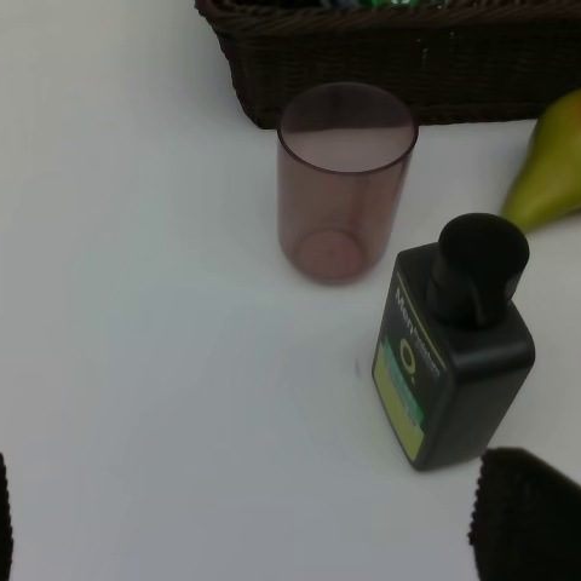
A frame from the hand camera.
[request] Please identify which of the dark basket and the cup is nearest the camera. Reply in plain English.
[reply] The cup is closest.
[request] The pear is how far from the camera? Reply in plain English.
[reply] I'd estimate 0.399 metres.
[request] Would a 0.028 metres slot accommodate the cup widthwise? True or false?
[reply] False.
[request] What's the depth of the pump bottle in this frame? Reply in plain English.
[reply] Around 0.269 metres.
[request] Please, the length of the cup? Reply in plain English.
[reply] I'd say 0.105 metres.
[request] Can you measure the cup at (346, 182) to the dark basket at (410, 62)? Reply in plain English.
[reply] I get 0.133 metres.
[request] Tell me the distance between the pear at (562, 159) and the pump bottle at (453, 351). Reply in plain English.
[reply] Somewhere around 0.189 metres.
